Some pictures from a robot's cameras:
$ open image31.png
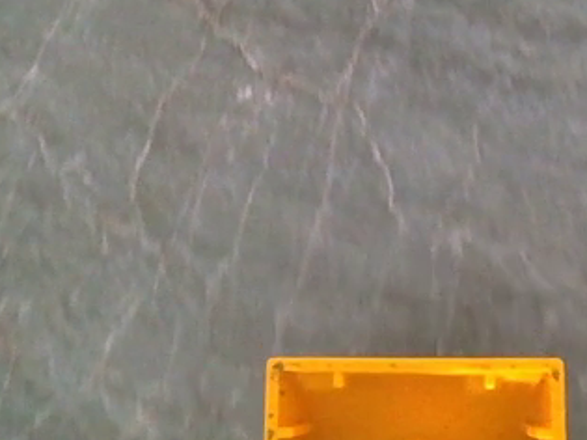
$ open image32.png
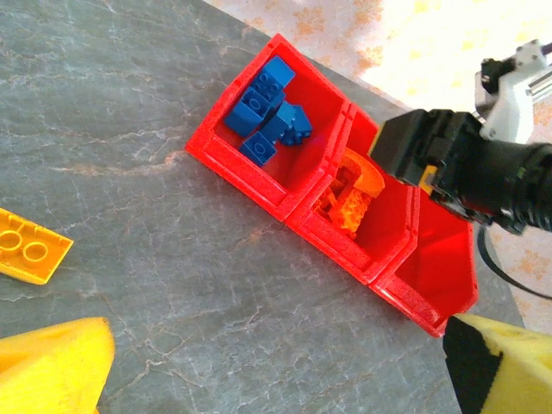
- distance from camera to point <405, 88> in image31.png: 10.8 cm
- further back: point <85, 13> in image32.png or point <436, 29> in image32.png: point <436, 29> in image32.png
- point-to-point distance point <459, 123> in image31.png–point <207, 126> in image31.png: 3.8 cm
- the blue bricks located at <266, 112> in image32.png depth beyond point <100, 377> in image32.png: 27.5 cm
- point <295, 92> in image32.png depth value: 42.2 cm
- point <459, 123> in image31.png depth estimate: 10.5 cm
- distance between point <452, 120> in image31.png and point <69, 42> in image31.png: 6.1 cm
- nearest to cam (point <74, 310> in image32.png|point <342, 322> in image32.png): point <74, 310> in image32.png
